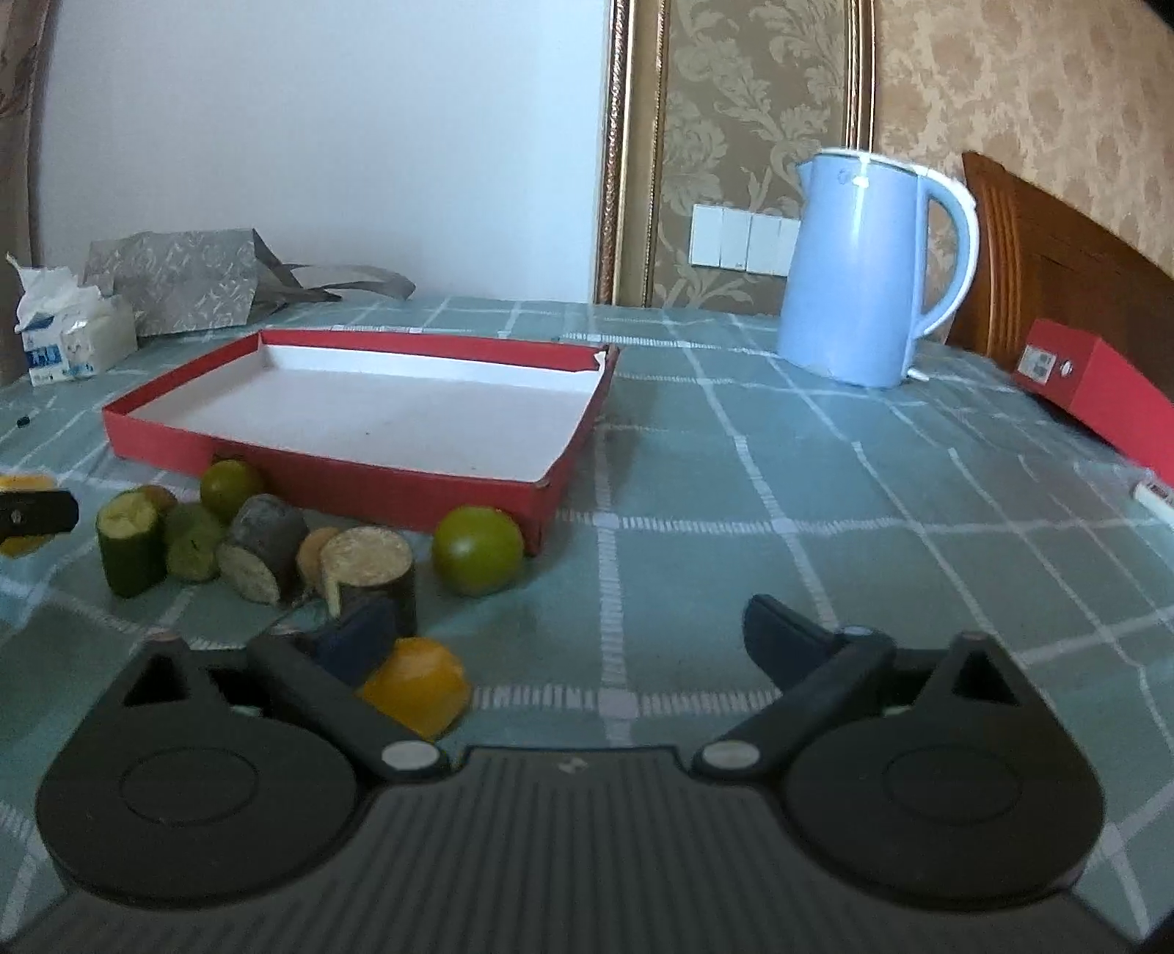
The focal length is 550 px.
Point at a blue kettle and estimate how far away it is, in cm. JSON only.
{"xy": [853, 319], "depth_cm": 47.1}
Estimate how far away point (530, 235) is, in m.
0.804
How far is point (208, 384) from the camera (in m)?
0.372
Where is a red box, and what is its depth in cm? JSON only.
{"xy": [405, 498], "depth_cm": 23.1}
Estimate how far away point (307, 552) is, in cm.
19.2
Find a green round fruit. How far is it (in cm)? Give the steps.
Position in the image: (475, 541)
Edges: (431, 551), (523, 551)
Size in pixels = 523 - 431 = 92 px
True size: about 3.5 cm
Depth = focal length * true size / size in pixels = 550 * 3.5 / 92 = 20.9 cm
